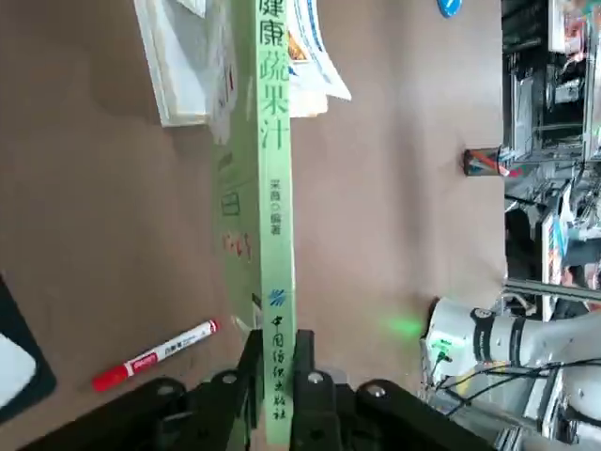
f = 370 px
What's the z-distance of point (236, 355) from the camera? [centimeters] 49
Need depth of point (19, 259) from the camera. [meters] 0.31
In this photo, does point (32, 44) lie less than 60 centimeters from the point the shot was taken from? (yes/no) yes
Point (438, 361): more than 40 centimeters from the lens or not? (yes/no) yes
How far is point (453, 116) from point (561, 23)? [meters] 1.71
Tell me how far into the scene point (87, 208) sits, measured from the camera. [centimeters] 35
